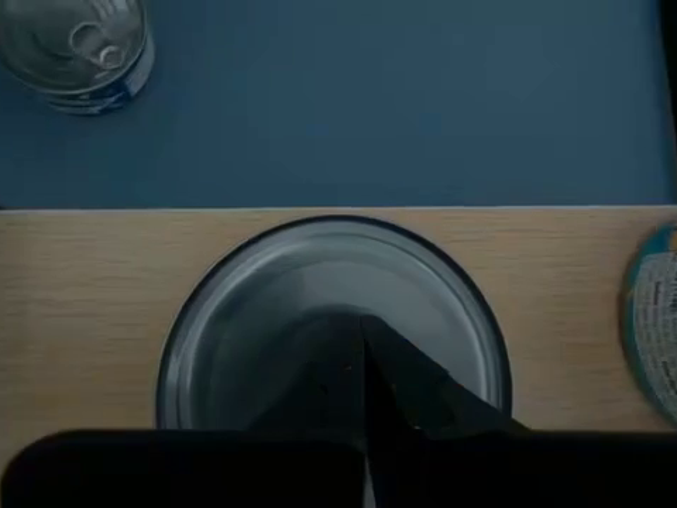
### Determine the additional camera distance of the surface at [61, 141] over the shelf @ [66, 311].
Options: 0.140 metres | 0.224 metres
0.140 metres

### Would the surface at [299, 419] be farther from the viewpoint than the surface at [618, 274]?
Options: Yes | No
No

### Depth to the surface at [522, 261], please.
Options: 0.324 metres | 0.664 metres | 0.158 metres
0.158 metres

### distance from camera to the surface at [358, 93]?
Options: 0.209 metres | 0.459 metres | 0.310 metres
0.310 metres

